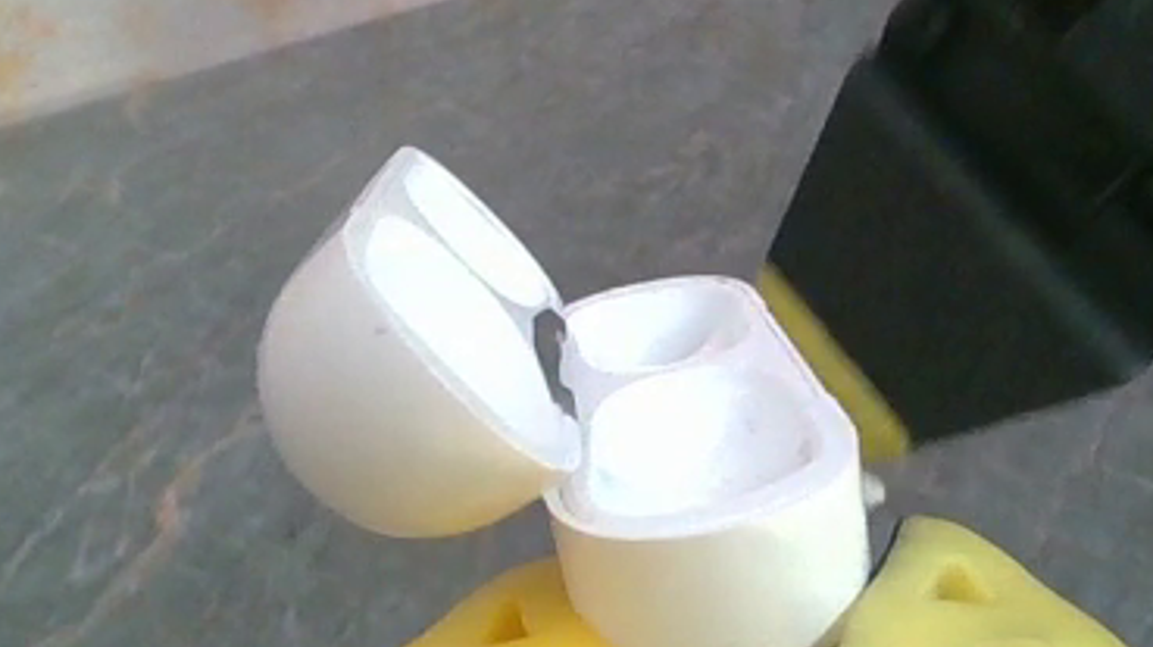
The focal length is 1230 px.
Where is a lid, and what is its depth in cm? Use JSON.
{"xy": [435, 395], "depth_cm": 7.0}
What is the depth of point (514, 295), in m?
0.089
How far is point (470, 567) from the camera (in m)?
0.404
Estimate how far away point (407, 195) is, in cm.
8.9
